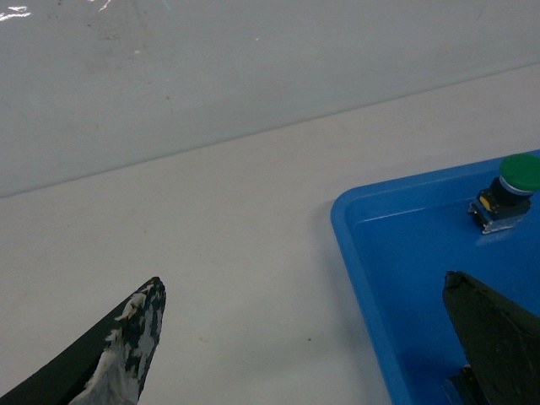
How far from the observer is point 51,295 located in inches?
13.35

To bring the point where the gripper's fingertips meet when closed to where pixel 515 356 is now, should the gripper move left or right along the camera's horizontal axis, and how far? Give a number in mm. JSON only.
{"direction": "right", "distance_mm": 45}

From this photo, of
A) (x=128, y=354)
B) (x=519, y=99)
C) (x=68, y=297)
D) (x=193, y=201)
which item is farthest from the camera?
(x=519, y=99)

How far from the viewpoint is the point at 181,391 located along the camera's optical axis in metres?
0.276

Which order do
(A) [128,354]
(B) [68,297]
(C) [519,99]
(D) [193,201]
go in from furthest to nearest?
(C) [519,99] > (D) [193,201] > (B) [68,297] > (A) [128,354]

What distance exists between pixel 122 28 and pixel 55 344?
0.331 metres

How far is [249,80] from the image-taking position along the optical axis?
1.406 ft

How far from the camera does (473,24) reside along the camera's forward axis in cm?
44.6

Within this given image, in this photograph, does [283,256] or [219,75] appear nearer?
[283,256]

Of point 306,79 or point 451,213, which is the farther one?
point 306,79

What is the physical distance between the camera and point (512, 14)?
0.451 meters

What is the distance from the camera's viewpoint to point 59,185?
43.3 centimetres

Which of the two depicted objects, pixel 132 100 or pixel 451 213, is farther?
pixel 132 100

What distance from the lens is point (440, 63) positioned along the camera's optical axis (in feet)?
1.536

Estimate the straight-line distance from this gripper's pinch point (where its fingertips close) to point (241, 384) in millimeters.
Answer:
214

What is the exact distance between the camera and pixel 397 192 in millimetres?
335

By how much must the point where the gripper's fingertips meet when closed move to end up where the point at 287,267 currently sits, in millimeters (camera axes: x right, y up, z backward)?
(-1, -32, -229)

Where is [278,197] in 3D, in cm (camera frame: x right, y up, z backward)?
(-0.1, 1.7, -38.3)

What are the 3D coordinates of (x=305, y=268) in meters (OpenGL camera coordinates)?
(0.025, -0.055, -0.326)

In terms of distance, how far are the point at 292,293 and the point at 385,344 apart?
0.309 feet

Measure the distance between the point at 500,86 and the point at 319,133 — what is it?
0.261m

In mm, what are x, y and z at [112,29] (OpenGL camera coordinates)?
(-182, 200, -367)

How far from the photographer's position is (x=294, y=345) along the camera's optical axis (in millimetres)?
287

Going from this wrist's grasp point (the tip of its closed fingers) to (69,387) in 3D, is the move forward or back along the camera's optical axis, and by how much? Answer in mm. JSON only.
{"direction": "back", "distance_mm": 39}

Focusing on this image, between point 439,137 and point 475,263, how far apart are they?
6.89 inches

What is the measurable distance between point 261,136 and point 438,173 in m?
0.221

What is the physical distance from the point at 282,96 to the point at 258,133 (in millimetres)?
58
